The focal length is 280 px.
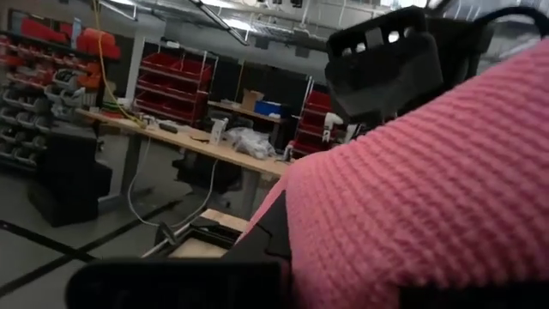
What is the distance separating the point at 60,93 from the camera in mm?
2399

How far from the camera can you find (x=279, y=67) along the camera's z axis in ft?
14.869

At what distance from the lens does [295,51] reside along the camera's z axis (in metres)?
4.516

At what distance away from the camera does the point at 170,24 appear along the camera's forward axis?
4.742m

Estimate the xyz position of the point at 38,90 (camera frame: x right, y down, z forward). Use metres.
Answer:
(-2.163, -0.603, 2.490)

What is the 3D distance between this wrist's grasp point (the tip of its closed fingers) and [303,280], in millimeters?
50

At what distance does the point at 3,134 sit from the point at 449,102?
3514 mm

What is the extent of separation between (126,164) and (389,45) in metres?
2.861

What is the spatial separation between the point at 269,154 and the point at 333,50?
2.104 m

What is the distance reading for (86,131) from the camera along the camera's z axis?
2.157 m

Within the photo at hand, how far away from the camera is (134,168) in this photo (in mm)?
2611

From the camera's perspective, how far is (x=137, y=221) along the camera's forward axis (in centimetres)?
232.8

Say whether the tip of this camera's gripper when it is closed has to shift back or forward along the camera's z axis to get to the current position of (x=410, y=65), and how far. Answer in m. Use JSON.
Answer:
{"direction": "forward", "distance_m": 0.039}

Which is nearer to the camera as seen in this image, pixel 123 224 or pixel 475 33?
pixel 475 33

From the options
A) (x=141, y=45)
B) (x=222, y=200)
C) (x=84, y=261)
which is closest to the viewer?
(x=84, y=261)

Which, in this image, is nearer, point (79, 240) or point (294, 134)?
point (79, 240)

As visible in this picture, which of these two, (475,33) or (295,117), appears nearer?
(475,33)

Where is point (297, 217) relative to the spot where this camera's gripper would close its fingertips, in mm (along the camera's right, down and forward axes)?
(-5, -4, -38)

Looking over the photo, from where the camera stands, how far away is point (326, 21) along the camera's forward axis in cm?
375.9

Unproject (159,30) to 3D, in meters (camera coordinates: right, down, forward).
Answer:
(-1.950, -2.116, 4.608)

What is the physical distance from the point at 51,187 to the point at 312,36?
142.57 inches

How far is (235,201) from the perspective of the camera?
281.1cm

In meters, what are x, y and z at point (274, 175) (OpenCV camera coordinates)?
(-0.011, 0.126, 1.910)

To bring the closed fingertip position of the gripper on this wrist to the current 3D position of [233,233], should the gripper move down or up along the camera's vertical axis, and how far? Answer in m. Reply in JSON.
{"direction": "down", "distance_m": 0.179}

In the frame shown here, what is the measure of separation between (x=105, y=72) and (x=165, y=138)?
951 millimetres

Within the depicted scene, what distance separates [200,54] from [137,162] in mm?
2607

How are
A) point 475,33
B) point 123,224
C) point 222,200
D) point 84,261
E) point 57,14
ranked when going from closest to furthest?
point 475,33 → point 84,261 → point 123,224 → point 222,200 → point 57,14
